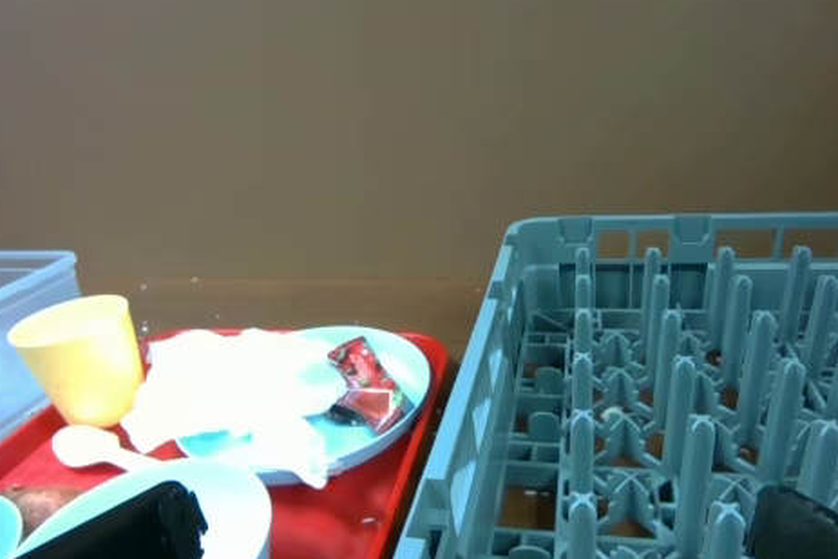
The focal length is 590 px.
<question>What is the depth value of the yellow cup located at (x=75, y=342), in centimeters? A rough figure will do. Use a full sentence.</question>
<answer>In this image, the depth of the yellow cup located at (x=75, y=342) is roughly 40cm.</answer>
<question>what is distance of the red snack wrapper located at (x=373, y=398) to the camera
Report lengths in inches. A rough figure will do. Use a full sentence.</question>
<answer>In this image, the depth of the red snack wrapper located at (x=373, y=398) is roughly 17in.</answer>
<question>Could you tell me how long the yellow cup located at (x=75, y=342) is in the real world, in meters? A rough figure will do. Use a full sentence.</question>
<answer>At its longest, the yellow cup located at (x=75, y=342) measures roughly 0.10m.</answer>
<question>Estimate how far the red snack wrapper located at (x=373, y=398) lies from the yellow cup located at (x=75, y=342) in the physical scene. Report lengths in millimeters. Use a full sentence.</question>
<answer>The actual distance between the yellow cup located at (x=75, y=342) and the red snack wrapper located at (x=373, y=398) is close to 206mm.</answer>
